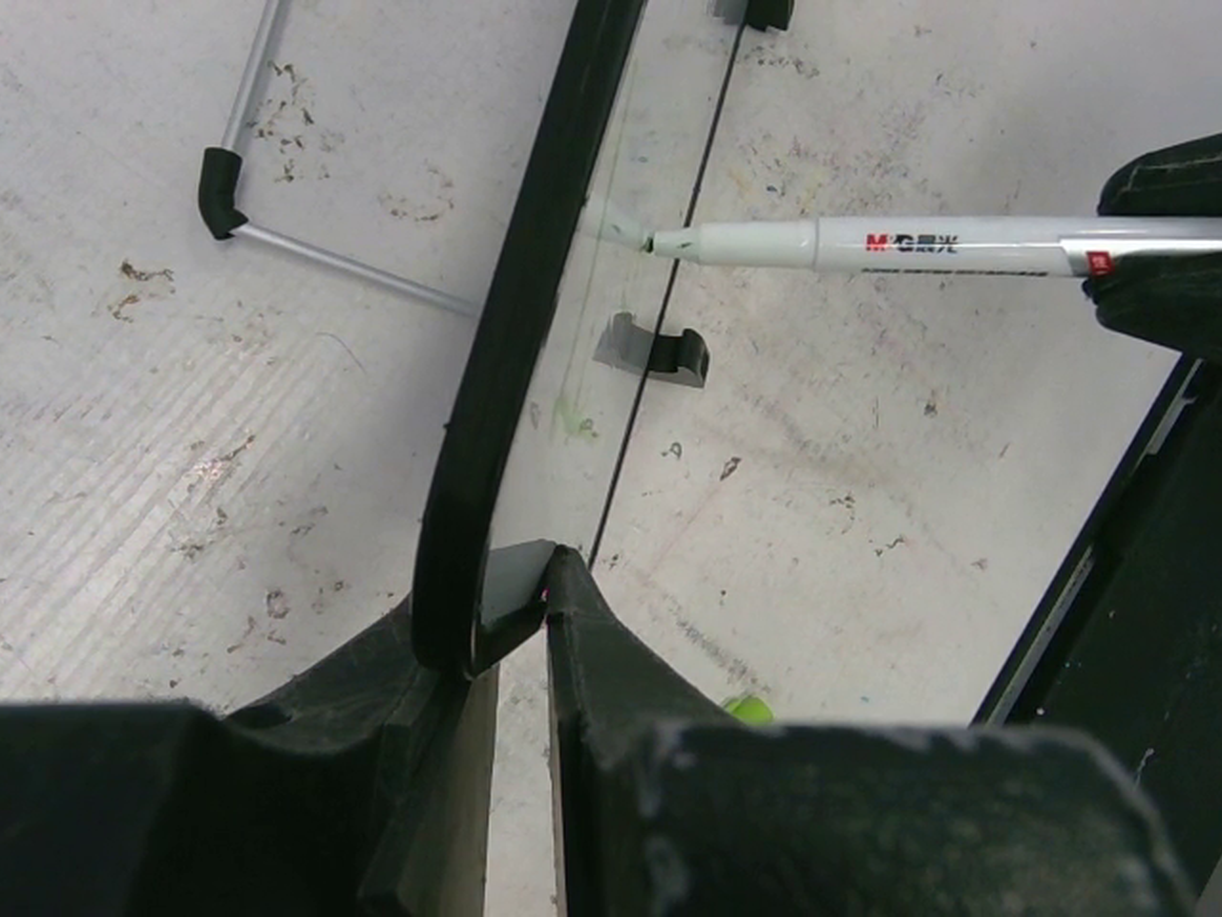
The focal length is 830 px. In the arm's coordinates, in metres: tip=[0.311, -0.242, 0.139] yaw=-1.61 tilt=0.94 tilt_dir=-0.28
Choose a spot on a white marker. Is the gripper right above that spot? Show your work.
White marker: at (1003, 247)
Spot straight below the gripper: (412, 526)
Error right in the image ~ 0.077 m
Error up in the image ~ 0.056 m
Image right, in the arm's axes = (cos(yaw), sin(yaw)) = (cos(-1.61), sin(-1.61)) = (-0.039, -0.999)
Image up, in the arm's axes = (-sin(yaw), cos(yaw)) = (0.999, -0.039)
Move = error right * image right + error up * image up = 0.077 * (-0.039, -0.999) + 0.056 * (0.999, -0.039) = (0.053, -0.079) m
Goal = tip + move = (0.311, -0.242) + (0.053, -0.079) = (0.364, -0.321) m
Length of the move = sqrt(0.053**2 + (-0.079)**2) = 0.095 m
Lined up (within 0.02 m)? 0.095 >= 0.02, so no
